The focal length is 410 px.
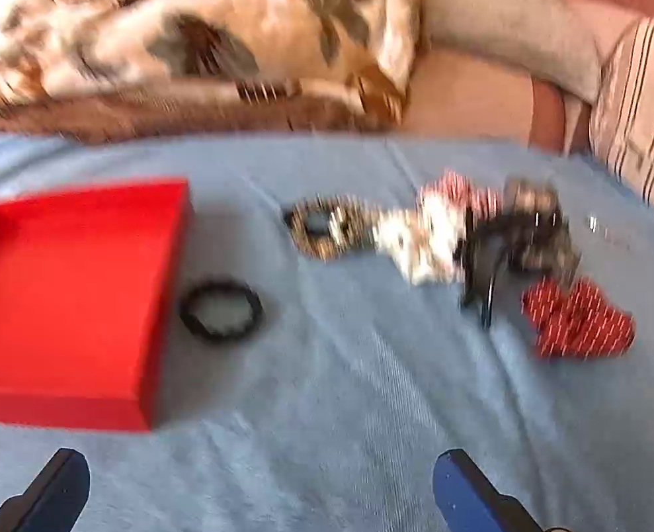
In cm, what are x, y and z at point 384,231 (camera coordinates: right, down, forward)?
(4.7, -2.9, 33.1)

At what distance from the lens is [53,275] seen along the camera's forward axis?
274 millimetres

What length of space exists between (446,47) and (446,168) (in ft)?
0.672

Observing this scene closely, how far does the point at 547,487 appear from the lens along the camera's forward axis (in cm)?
18.3

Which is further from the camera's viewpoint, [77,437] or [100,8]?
[100,8]

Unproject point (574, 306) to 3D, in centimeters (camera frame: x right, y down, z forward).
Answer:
(19.5, 2.3, 27.3)

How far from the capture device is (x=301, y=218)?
0.350m

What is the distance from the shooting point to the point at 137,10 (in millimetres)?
467

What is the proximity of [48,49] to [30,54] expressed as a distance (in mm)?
42

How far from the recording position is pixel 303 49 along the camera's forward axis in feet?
1.608

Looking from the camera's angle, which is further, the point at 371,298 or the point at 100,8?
the point at 100,8

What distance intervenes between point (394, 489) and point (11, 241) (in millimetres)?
390

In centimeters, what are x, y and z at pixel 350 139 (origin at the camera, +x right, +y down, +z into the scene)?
(3.7, -18.5, 57.3)

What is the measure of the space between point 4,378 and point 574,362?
40.7 centimetres

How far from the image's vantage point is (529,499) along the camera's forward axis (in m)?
0.176

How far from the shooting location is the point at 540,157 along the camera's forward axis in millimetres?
658

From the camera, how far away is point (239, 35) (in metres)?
0.458

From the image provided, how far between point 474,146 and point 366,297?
462 mm

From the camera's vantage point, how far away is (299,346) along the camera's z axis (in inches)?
10.00

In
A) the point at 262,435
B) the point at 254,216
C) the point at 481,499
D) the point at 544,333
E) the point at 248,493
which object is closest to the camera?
the point at 481,499

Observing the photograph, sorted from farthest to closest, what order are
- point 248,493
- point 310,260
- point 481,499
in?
1. point 310,260
2. point 248,493
3. point 481,499

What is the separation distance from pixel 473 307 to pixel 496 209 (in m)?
0.091

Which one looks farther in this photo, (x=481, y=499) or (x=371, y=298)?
(x=371, y=298)
